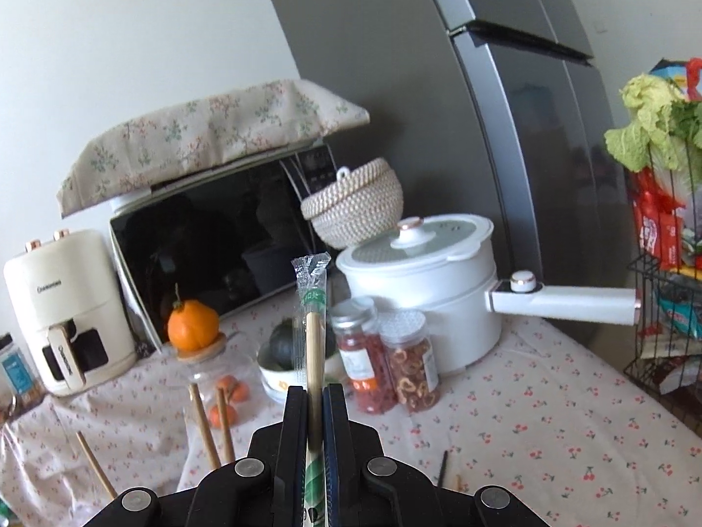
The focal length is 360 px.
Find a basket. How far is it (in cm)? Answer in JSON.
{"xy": [363, 204], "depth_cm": 53.8}
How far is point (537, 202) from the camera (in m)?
0.57
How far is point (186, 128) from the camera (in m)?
0.55
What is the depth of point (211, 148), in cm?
57.8
